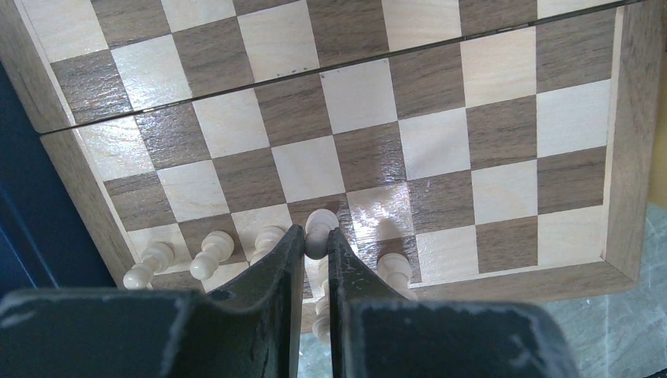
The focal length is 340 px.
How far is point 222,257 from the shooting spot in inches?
6.92

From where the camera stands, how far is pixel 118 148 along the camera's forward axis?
0.168 meters

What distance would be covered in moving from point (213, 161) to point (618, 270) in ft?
0.713

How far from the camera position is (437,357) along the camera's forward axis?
31 mm

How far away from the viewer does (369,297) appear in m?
0.075

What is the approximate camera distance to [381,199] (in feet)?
0.559

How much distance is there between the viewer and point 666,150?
0.498ft

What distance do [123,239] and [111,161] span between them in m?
0.045

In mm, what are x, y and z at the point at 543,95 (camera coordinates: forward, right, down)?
(149, 93, -42)

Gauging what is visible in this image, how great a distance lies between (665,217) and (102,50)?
30.7 centimetres

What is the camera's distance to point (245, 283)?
8.3cm

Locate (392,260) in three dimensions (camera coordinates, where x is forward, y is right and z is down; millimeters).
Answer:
(175, 31, 36)

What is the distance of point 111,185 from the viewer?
0.176 m

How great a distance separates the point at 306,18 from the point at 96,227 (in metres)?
0.157

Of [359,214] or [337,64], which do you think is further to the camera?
[359,214]

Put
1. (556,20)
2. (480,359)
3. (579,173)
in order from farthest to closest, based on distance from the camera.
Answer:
(579,173) > (556,20) > (480,359)
